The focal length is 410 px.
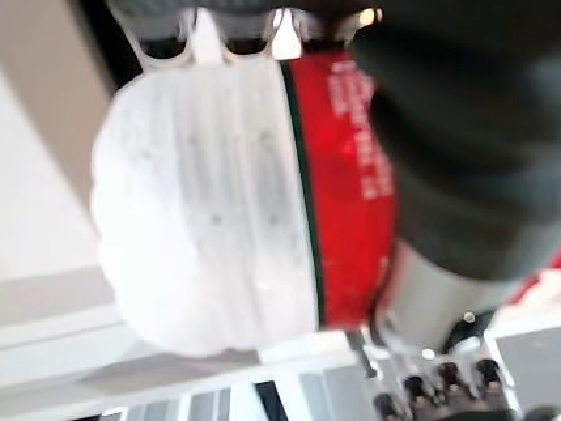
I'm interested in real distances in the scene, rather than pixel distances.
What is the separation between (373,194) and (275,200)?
0.020 metres

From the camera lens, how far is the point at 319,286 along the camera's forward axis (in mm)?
91

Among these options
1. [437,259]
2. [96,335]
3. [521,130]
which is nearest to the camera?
[521,130]

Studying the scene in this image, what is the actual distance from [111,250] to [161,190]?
0.018 m

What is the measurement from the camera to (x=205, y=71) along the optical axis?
96mm

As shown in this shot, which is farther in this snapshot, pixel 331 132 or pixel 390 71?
pixel 331 132

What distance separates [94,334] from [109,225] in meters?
0.269

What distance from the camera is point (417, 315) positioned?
87 mm

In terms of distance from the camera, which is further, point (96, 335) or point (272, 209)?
point (96, 335)

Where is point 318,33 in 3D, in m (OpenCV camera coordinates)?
(0.011, -0.048, 0.118)

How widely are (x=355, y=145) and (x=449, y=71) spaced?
0.108 feet

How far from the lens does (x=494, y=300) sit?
0.075m

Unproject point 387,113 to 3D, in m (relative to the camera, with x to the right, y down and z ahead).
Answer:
(0.016, -0.015, 0.063)

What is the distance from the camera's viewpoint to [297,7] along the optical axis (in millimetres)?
75

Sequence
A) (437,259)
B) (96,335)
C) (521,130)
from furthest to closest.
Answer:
(96,335) > (437,259) > (521,130)

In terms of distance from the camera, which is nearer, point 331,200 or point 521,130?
point 521,130

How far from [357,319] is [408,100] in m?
0.059

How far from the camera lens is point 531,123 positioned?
0.158 feet

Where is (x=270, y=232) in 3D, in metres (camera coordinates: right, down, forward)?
(-0.002, 0.005, 0.086)

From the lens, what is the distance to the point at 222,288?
0.090 m

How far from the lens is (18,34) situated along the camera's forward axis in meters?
0.207

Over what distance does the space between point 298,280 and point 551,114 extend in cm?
5.8

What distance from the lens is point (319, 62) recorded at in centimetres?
8.9
